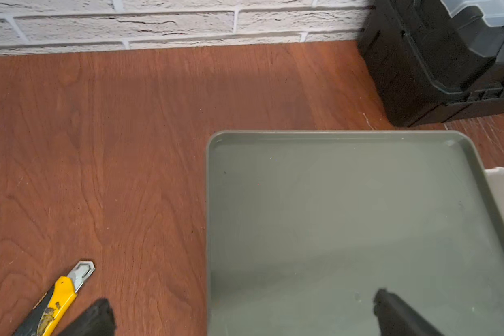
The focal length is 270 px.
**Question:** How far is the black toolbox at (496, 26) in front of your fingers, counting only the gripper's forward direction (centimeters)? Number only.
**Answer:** 29.5

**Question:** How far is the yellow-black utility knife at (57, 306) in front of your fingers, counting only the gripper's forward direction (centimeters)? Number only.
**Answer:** 13.4

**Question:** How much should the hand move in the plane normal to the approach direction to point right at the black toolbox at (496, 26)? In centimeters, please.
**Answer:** 30.1 right, then 6.5 up

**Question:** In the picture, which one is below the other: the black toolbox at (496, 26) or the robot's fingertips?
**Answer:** the robot's fingertips

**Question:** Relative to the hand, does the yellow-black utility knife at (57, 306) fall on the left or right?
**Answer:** left

